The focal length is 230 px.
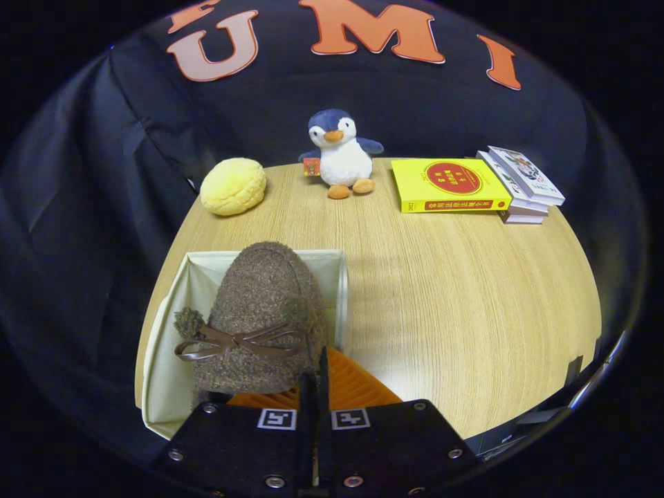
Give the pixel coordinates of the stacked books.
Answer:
(523,183)

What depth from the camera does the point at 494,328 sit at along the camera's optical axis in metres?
0.287

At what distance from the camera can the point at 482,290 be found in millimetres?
333

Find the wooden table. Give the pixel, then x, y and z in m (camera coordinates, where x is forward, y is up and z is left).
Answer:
(475, 311), at (0.313, -0.116, -0.243)

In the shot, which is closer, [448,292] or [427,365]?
[427,365]

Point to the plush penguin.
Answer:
(339, 155)

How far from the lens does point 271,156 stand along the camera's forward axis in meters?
0.720

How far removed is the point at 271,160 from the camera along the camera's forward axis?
735 mm

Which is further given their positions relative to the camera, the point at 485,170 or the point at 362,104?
the point at 362,104

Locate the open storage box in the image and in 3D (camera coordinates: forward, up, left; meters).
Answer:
(170, 387), at (0.153, -0.173, 0.173)

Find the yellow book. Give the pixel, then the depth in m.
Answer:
(447, 185), 0.432 m

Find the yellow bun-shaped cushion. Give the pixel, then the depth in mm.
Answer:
[232,185], 435 mm

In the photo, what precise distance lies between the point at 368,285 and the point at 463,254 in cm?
19.9

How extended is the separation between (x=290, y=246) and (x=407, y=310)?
0.835ft

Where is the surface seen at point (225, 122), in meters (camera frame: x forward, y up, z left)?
(0.593, 0.501, 0.346)

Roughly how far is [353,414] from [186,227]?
0.600 m

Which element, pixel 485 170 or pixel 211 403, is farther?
pixel 485 170

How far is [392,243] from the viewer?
41.6 cm

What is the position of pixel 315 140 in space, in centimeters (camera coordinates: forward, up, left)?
(42.1, 26.0, 3.1)

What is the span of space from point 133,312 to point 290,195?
737 millimetres

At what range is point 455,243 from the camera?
1.312 feet

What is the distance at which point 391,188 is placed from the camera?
51.4 cm

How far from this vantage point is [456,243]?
1.314 ft
